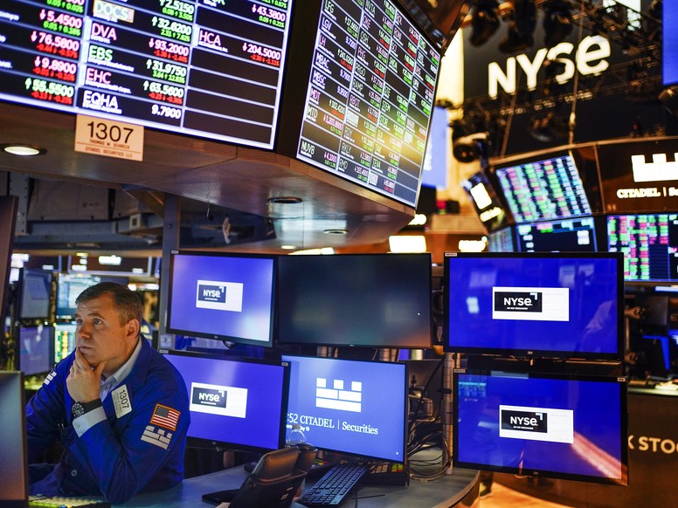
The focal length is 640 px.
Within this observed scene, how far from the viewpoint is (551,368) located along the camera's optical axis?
2.54 meters

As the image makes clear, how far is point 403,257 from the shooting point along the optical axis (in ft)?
8.33

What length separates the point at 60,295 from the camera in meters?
4.85

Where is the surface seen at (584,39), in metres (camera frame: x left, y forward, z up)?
(-3.12, 8.25, 2.73)

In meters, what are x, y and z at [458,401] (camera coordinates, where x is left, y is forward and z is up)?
(-0.44, 2.36, -0.54)

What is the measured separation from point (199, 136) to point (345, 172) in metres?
0.77

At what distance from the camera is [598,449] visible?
87.0 inches

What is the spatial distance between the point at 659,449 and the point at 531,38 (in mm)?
3852

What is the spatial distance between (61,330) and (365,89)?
128 inches

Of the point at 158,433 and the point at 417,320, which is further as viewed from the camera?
the point at 417,320

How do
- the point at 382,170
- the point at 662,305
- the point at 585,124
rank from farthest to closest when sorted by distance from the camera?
the point at 585,124 → the point at 662,305 → the point at 382,170

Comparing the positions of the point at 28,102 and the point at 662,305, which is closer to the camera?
the point at 28,102

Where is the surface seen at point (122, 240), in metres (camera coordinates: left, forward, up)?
(2.11, 6.24, 0.13)

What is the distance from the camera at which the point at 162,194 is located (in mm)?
3259

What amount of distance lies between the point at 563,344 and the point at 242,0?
1.63 metres

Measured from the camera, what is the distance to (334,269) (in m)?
2.63

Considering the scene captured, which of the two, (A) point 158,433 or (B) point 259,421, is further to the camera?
(B) point 259,421

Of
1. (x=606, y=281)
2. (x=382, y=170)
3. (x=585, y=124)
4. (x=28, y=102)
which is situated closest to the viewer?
(x=28, y=102)

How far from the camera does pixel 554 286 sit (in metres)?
2.32

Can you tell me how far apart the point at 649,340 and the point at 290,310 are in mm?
3343

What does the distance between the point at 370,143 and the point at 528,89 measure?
21.5ft

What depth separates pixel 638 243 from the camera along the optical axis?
16.7ft

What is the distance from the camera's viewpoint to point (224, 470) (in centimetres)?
250
